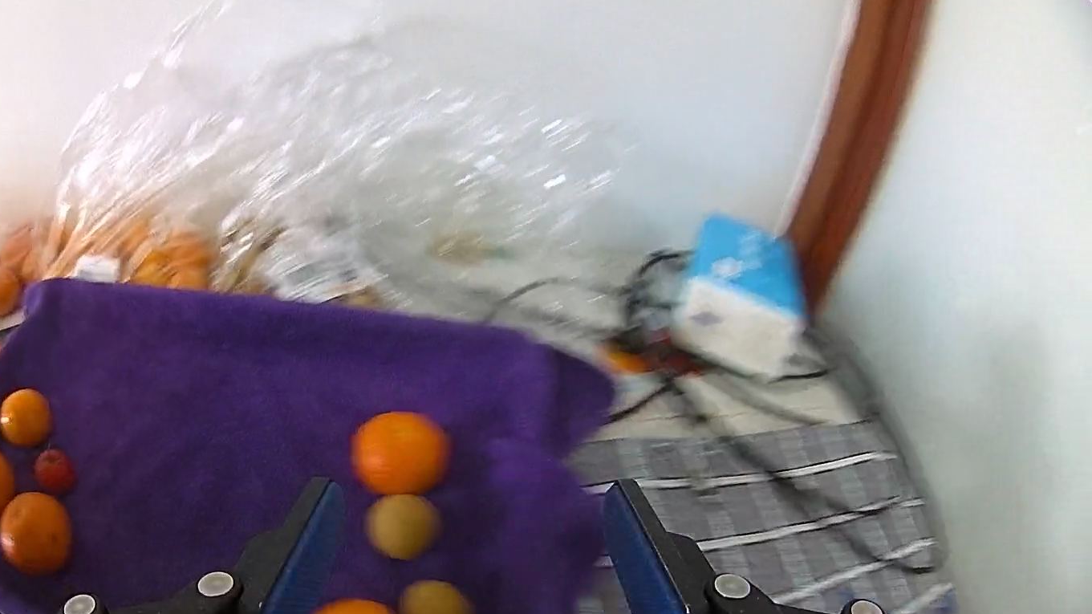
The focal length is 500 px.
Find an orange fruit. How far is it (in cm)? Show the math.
Pixel: (399, 449)
Edge pixels: (351, 453), (449, 453)
Size in the image = 449 - 351 = 98 px
True size ~ 4.4 cm
Distance from the camera = focal length * true size / size in the image = 500 * 4.4 / 98 = 22.4 cm
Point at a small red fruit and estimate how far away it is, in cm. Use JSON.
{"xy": [55, 474], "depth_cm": 17.7}
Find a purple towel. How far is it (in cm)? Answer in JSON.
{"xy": [198, 409], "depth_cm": 24.0}
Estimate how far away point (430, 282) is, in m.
0.306
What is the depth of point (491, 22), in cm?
30.2
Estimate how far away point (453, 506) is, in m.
0.221
